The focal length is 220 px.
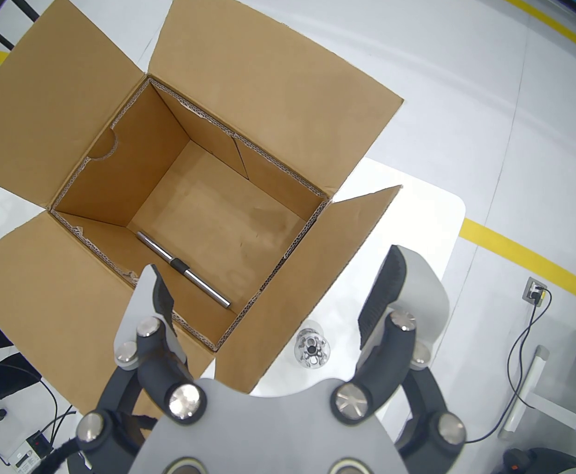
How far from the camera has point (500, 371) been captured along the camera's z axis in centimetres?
99.4

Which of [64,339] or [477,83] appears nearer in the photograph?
[64,339]

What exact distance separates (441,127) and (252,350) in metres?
1.411

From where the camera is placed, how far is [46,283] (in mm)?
233

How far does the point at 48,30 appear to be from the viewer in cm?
21.3

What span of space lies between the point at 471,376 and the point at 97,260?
1.411 m

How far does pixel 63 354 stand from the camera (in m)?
0.207

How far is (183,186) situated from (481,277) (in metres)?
1.293

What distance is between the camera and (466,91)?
118.2 cm

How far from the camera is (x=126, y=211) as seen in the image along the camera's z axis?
39.1 cm

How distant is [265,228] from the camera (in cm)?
42.4

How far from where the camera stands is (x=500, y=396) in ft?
3.243

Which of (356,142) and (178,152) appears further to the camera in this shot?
(178,152)

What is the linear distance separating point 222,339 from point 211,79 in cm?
31.9

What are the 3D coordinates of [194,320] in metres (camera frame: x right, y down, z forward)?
(-0.123, 0.111, 0.277)

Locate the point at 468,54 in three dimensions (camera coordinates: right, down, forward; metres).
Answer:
(1.014, -1.021, 1.213)

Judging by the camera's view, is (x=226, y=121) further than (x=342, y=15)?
No

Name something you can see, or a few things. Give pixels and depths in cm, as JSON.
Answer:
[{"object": "slim metal rod", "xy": [184, 268], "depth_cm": 39.2}]
